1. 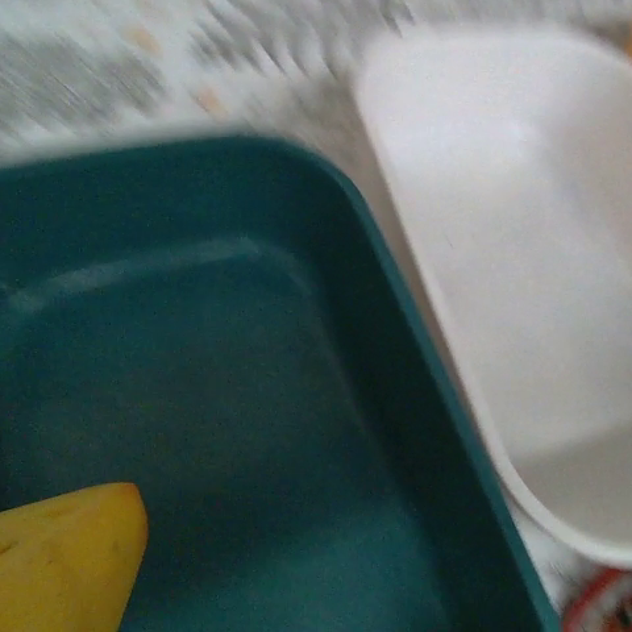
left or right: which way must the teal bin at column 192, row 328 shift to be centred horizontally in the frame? right
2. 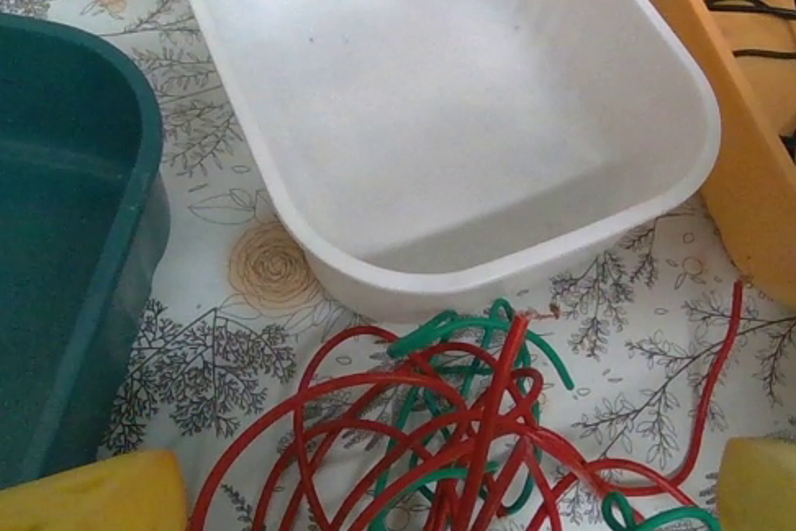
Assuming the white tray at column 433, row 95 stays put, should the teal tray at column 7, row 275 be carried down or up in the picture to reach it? up
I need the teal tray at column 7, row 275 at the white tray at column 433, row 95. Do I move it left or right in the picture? right
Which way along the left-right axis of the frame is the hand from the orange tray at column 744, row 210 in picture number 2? left
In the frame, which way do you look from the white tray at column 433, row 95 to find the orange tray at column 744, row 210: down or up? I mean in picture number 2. down
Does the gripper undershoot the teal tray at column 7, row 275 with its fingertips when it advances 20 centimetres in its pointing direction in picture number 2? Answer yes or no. no
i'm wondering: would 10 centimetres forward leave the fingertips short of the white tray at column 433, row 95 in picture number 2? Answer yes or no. yes
